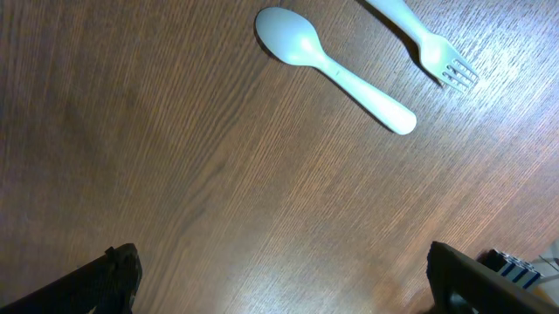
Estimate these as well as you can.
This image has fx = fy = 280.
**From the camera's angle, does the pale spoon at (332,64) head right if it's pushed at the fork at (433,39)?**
yes

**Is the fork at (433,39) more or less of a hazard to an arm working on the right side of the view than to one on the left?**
more

